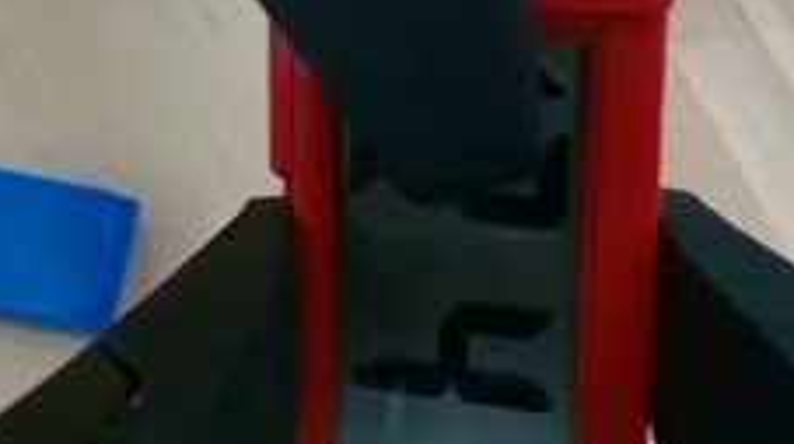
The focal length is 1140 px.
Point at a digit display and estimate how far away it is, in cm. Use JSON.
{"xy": [459, 274], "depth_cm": 9.5}
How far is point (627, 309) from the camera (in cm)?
9.2
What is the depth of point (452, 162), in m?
0.090
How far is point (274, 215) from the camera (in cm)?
10.0
